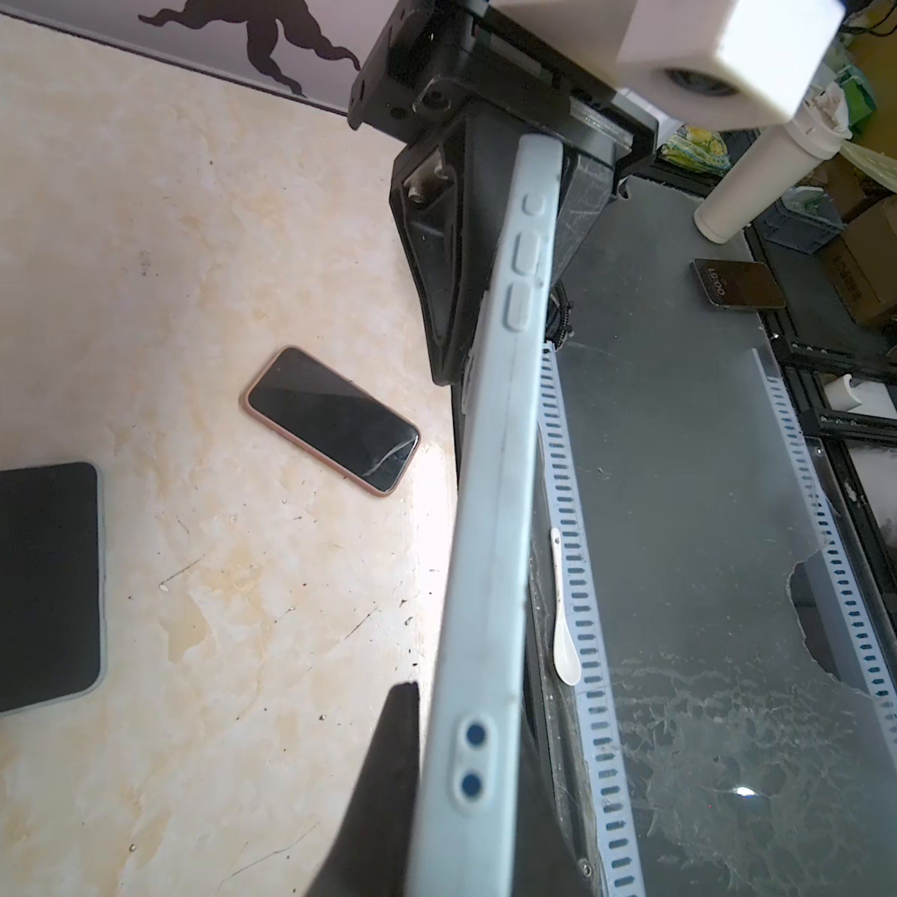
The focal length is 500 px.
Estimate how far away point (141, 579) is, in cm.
36.1
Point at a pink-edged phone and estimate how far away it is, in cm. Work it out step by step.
Position in the image: (309, 403)
Edge pixels: (262, 372), (406, 467)
Size in the image = sqrt((406 - 262)^2 + (467 - 372)^2) = 173 px
True size ≈ 15.0 cm
Depth = focal length * true size / size in the image = 500 * 15.0 / 173 = 43.4 cm
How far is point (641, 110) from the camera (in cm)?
18.4
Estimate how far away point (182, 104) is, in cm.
54.7
